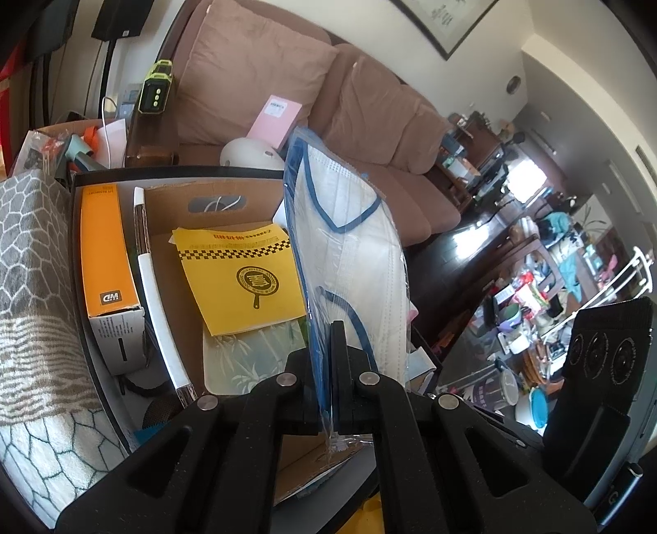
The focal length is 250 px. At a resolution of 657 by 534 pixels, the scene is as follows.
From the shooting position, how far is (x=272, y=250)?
0.247 m

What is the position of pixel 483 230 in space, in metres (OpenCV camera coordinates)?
(2.545, -0.558, 3.531)

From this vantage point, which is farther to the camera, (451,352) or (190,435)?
(451,352)

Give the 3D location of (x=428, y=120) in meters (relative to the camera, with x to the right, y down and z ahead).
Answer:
(0.639, -0.907, 1.321)

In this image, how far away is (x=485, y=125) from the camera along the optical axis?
6.684 ft

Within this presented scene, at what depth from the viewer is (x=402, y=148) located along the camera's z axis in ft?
4.472

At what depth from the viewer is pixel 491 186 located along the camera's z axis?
2.926 m

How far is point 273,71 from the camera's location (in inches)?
25.27

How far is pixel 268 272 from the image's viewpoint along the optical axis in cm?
22.1

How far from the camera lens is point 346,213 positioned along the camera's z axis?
0.532 feet

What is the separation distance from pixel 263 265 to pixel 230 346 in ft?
0.299

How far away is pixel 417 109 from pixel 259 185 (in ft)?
4.587

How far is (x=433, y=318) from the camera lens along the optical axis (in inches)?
59.66

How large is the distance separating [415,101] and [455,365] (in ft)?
4.460

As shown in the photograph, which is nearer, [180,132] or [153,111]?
[153,111]

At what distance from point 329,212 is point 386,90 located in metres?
1.248

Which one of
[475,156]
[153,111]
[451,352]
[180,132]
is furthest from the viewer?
[475,156]

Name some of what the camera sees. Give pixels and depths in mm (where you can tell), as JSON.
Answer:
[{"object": "grey-and-white patterned towel", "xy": [29, 287]}, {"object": "long orange carton", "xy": [102, 250]}, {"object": "yellow paper envelope", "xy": [242, 275], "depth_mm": 204}, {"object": "brown fabric sofa", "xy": [369, 123], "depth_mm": 1087}, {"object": "cardboard box", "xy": [214, 197], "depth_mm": 239}, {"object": "slim white stick", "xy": [153, 296], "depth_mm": 124}]
